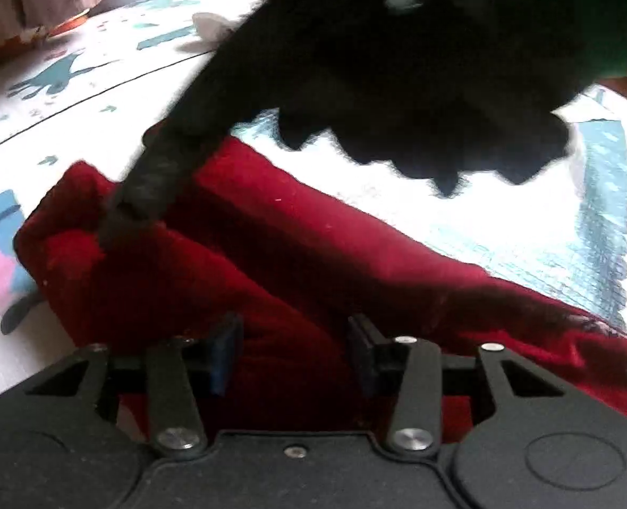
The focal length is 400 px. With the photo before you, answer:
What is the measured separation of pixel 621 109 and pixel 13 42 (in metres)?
1.264

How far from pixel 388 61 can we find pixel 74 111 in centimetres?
46.2

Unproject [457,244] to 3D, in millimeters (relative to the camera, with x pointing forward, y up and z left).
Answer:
(272, 6, -103)

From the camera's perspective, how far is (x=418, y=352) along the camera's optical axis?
0.100 metres

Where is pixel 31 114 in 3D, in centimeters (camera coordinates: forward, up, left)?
(41.8, 18.8, 38.7)

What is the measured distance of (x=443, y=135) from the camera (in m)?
0.133

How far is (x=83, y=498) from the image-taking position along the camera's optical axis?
0.041 metres

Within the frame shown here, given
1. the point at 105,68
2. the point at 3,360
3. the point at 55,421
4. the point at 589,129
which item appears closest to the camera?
the point at 55,421

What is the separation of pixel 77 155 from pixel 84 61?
0.362m

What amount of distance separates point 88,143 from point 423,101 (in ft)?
1.202

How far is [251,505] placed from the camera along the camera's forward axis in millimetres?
48

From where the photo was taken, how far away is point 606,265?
259 mm

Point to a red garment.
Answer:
[294,270]

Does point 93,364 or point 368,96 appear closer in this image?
point 93,364

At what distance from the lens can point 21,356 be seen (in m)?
0.191

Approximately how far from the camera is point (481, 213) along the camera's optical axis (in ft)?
0.975

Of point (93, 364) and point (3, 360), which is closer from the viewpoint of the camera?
point (93, 364)

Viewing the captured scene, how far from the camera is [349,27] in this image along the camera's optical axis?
0.343 feet
